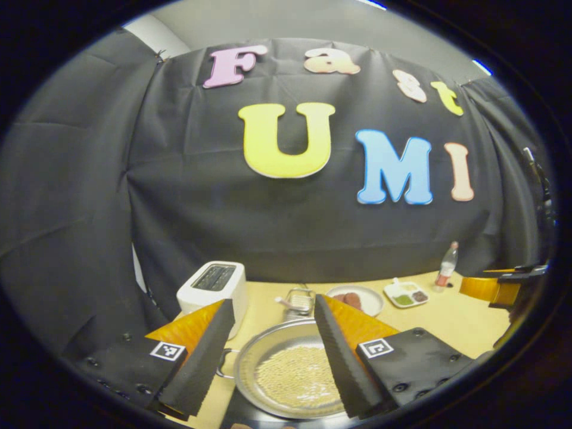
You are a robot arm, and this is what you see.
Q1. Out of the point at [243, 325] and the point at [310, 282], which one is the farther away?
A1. The point at [310, 282].

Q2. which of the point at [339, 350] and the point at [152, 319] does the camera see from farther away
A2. The point at [152, 319].

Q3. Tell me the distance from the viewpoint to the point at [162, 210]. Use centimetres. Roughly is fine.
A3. Around 68 cm.

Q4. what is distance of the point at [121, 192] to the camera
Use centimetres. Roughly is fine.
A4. Around 57 cm.

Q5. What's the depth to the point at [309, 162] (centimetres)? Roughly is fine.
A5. Around 66 cm.

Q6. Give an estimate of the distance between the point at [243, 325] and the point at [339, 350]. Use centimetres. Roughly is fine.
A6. Around 55 cm.

